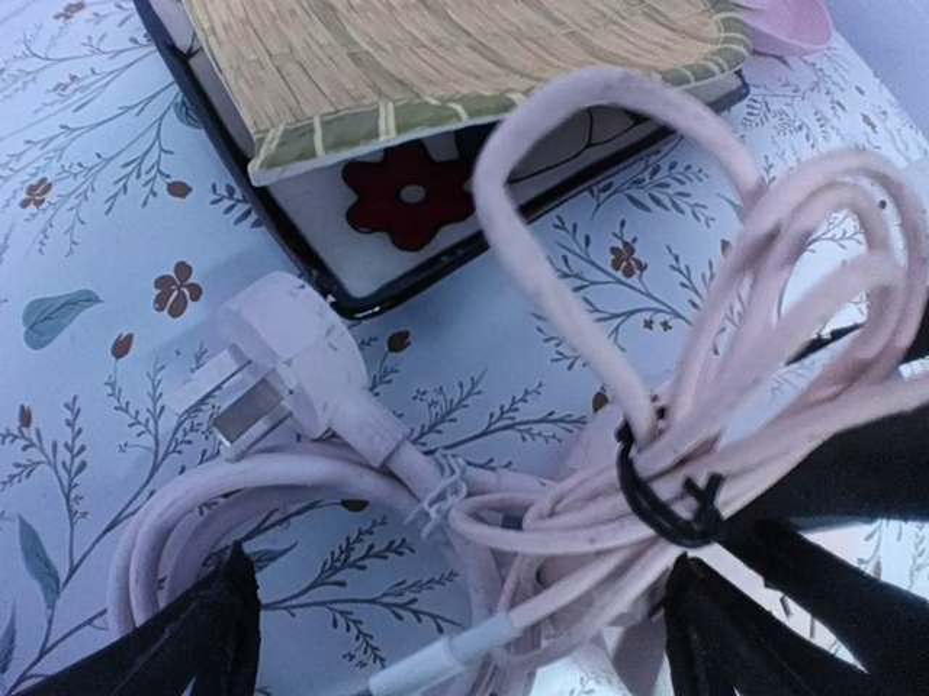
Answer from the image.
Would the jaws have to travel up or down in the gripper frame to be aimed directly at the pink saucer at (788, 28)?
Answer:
up
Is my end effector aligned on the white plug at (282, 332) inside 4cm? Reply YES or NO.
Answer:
NO
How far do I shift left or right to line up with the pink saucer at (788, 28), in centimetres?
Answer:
21.8 right
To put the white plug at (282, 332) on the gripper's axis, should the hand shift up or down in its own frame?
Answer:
up
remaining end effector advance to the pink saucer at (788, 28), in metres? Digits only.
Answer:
0.239
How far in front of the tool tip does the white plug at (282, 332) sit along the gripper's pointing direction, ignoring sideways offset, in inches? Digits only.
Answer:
0.8
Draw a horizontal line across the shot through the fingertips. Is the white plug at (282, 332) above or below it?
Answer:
above
